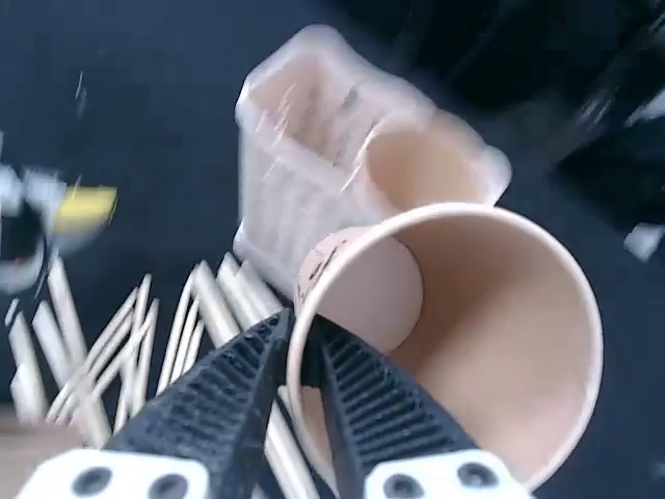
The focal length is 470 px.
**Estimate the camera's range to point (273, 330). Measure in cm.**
12.0

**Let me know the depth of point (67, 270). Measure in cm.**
34.1

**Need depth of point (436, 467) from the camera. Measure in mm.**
76

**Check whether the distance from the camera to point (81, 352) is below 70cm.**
Yes.

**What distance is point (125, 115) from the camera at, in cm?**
39.7

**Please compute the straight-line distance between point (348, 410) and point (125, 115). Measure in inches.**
14.8

